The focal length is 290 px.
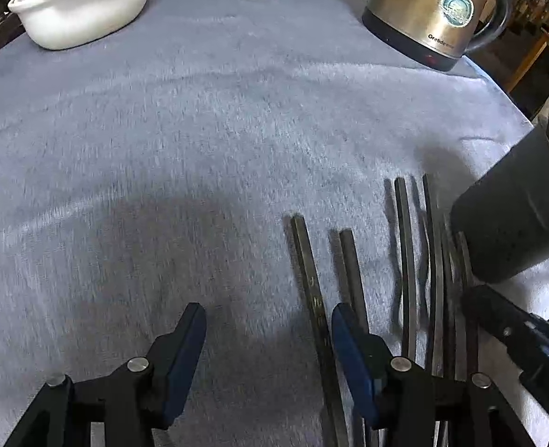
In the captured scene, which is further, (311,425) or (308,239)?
(308,239)

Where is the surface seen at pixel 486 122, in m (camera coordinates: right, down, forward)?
(0.272, -0.133, 0.278)

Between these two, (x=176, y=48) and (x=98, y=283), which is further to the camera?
(x=176, y=48)

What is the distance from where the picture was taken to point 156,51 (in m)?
0.215

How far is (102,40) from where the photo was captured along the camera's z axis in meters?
0.220

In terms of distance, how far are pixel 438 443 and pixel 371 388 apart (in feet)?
0.367

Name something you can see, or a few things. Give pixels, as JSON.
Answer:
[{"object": "white basin", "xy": [79, 8]}]

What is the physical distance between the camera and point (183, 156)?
6.54 inches

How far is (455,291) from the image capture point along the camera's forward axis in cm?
15.7

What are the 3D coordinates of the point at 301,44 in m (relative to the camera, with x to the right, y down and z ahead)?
(0.029, -0.184, 0.255)

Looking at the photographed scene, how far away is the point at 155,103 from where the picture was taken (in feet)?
0.604

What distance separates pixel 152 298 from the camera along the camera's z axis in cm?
12.7

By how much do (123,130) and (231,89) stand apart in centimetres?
8.6

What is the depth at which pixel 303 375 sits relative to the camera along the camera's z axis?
4.83 inches

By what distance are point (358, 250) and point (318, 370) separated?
7.0 centimetres

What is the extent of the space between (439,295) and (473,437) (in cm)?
12.0

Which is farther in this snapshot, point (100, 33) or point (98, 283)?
point (100, 33)

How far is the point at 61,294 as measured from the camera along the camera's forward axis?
11.6 centimetres
